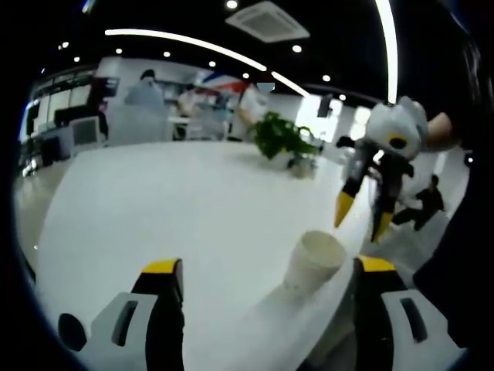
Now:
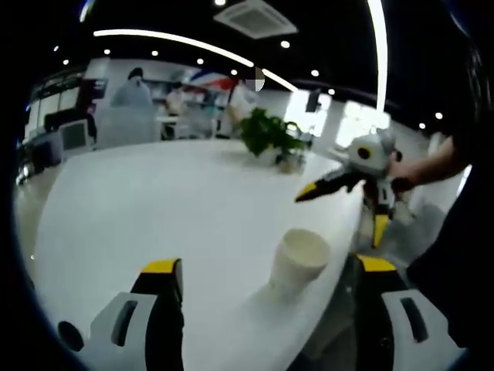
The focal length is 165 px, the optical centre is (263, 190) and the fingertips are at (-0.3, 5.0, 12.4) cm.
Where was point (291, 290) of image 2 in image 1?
[305, 291]
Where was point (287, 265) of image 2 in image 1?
[303, 266]
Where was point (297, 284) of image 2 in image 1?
[311, 284]
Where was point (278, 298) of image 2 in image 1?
[291, 299]
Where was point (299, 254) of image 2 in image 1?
[316, 255]
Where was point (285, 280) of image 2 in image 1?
[300, 281]
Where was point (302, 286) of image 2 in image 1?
[316, 287]
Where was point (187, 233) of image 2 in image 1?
[195, 233]
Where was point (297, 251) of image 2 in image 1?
[314, 252]
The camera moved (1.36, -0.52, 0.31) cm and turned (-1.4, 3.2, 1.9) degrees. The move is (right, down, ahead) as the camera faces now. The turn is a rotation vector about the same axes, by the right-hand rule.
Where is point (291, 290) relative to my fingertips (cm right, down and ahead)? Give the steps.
Same point in image 1: (305, 291)
Lens distortion: too large to triangulate
Depth by eye ≈ 21.1 cm
Right of the camera ≈ 4.1 cm
Down from the camera ≈ 14.9 cm
Offset = (right, down, depth) - fingertips = (4.1, 14.9, 21.1) - (-0.3, 5.0, 12.4) = (4.4, 9.9, 8.7) cm
Between the fingers? no
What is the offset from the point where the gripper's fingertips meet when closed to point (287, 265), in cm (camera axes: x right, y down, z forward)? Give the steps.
Same point in image 1: (303, 266)
Lens distortion: small
Corrected for the turn = (303, 266) rotated by (1.4, -3.2, -1.9) degrees = (295, 259)
Shift in x = 295 - 287 = 8 px, too small to triangulate
Depth by eye ≈ 19.1 cm
Right of the camera ≈ 3.0 cm
Down from the camera ≈ 9.5 cm
Offset = (right, down, depth) - fingertips = (3.0, 9.5, 19.1) - (-0.3, 5.0, 12.4) = (3.3, 4.5, 6.7) cm
Between the fingers? no
